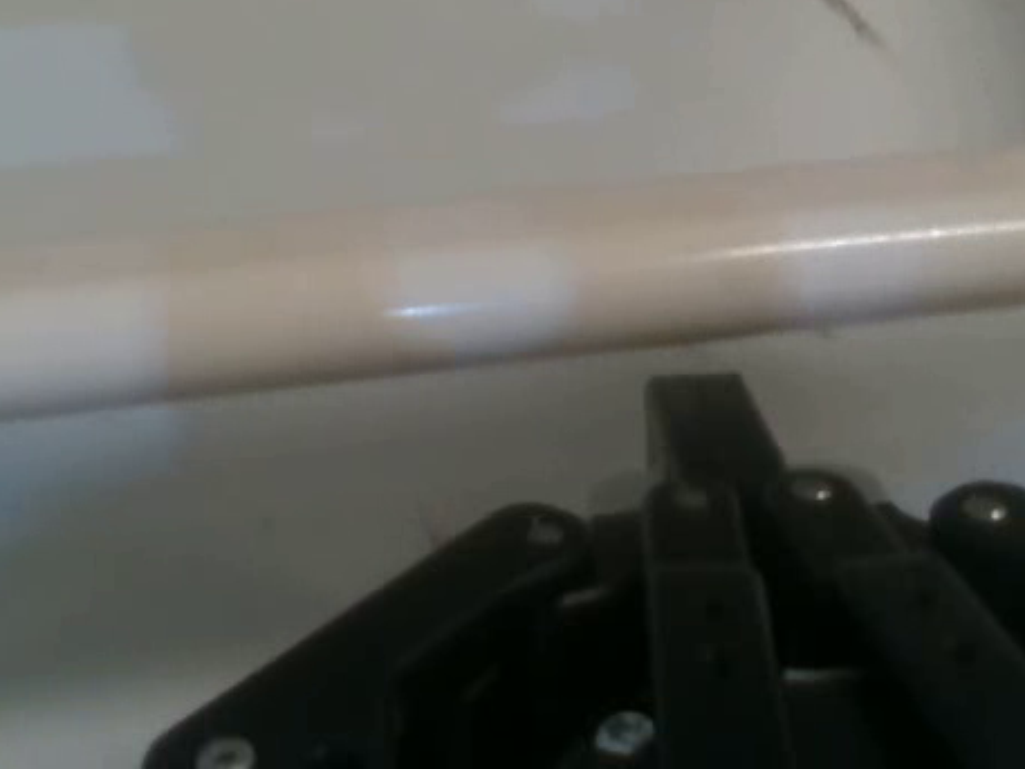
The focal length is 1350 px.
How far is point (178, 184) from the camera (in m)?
0.297
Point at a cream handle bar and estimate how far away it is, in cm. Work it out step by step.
Pixel: (456, 285)
Endpoints: (446, 204), (462, 358)
Apparent size = sqrt((462 - 446)^2 + (358 - 204)^2) = 155 px
Physical size: about 1.8 cm
Distance from the camera = focal length * physical size / apparent size = 1350 * 1.8 / 155 = 15.7 cm
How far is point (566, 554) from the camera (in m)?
0.128
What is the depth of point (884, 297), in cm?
15.8
